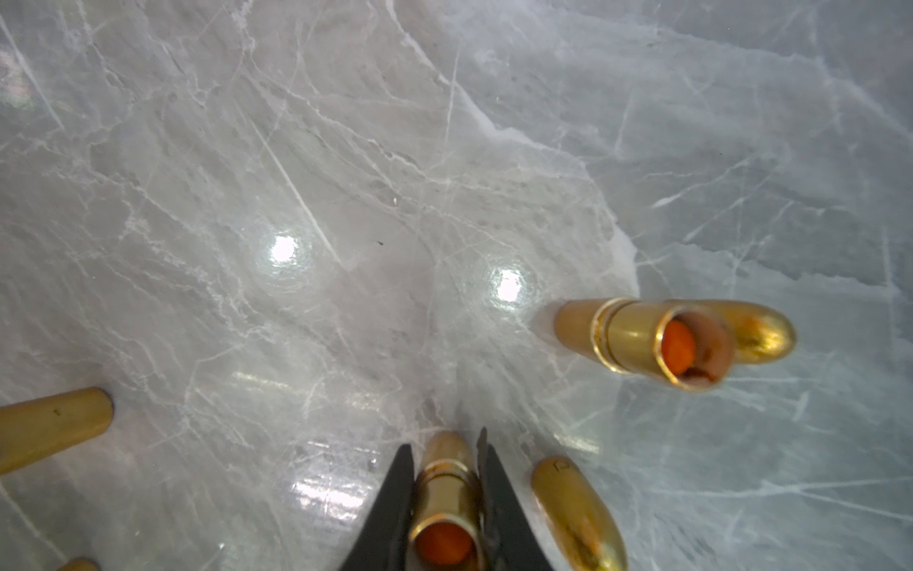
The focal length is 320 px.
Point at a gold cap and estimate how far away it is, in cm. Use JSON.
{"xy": [581, 524], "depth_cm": 9.0}
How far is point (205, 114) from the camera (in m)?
0.131
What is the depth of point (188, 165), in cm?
12.9
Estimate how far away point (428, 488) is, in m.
0.075
